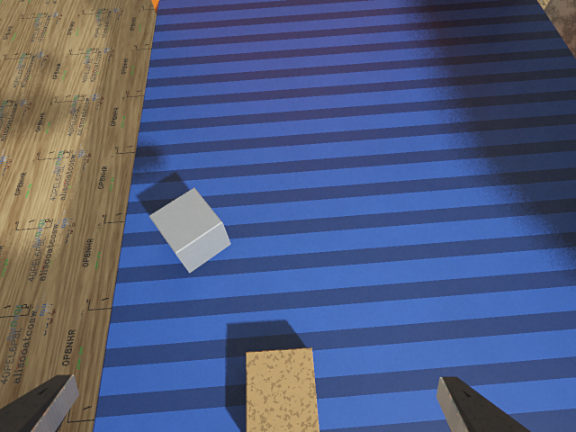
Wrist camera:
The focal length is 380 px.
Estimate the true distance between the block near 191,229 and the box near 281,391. 155 millimeters
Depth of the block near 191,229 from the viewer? 339 millimeters
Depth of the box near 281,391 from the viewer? 291 millimeters
